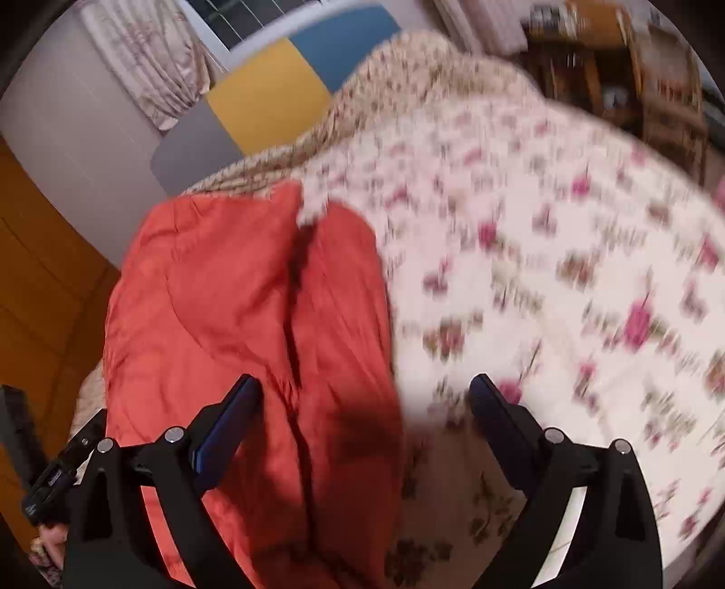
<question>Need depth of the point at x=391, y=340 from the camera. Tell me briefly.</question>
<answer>Measured from the camera, the point at x=391, y=340 is 17.1 centimeters away.</answer>
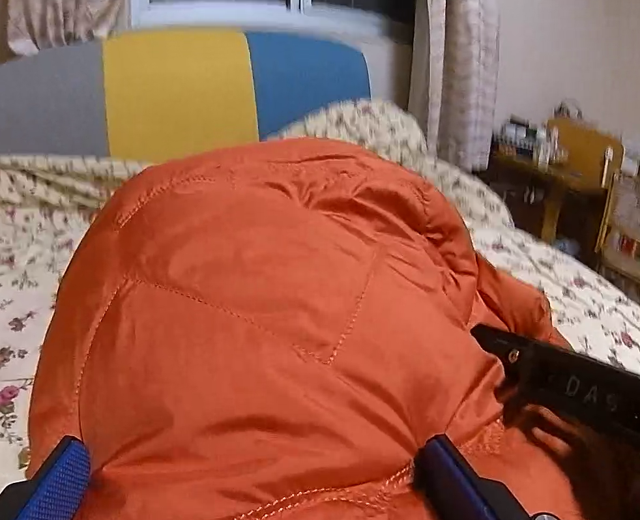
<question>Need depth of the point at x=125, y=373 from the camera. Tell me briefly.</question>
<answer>Measured from the camera, the point at x=125, y=373 is 9.5 centimeters away.</answer>
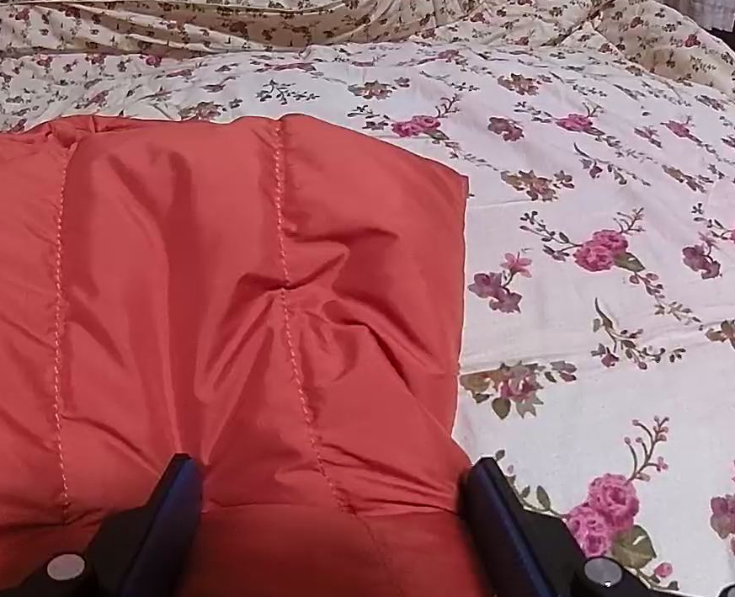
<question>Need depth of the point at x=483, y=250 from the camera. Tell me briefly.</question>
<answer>Measured from the camera, the point at x=483, y=250 is 19.3 centimeters away.</answer>
